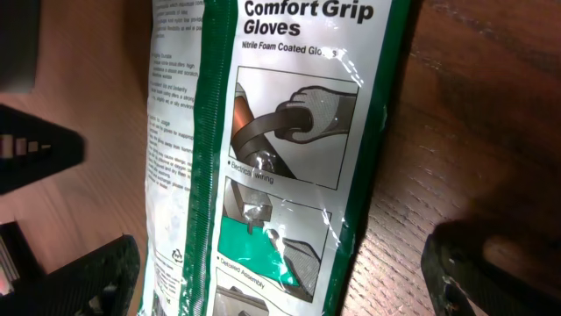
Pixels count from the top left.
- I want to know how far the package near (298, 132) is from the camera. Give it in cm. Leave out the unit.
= 10.8
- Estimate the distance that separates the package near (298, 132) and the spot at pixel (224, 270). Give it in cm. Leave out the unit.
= 7.8
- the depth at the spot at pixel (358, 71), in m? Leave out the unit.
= 0.097
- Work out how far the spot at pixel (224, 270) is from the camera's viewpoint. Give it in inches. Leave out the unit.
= 5.4
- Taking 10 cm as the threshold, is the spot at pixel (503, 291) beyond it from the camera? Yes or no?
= no
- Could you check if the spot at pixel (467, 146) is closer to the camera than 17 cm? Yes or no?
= yes
